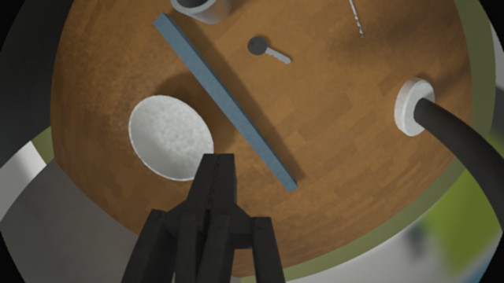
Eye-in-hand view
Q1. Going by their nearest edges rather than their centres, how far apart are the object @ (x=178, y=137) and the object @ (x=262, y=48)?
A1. 8.1 centimeters

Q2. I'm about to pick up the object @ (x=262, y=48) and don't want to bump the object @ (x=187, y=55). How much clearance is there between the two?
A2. 4.2 centimeters

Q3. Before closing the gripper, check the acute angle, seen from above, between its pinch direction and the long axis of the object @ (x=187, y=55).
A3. 55 degrees

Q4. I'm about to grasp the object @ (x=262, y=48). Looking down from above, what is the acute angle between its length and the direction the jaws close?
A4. 16 degrees

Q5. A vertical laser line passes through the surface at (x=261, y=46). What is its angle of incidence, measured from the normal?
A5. 0 degrees

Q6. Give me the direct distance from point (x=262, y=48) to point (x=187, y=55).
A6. 7.6 centimeters

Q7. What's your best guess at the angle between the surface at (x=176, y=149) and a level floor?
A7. 1 degree

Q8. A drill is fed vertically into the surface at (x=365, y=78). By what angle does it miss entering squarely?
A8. 0 degrees

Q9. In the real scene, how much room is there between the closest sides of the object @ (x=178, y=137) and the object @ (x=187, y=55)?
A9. 2.2 centimeters

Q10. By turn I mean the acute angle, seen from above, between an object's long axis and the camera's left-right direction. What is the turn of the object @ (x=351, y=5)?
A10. 68 degrees

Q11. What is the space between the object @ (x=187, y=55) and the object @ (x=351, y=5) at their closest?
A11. 16.4 centimeters

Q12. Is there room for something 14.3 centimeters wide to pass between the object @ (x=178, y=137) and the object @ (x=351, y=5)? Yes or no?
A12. yes

